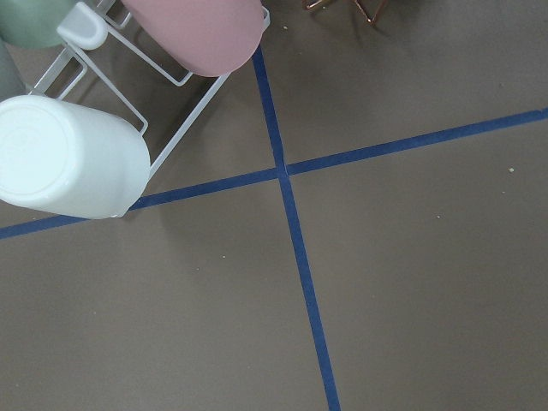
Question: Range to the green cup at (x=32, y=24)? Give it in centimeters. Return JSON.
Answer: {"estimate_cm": 26.2}

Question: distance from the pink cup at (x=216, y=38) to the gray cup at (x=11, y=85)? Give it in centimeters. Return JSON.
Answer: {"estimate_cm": 15.2}

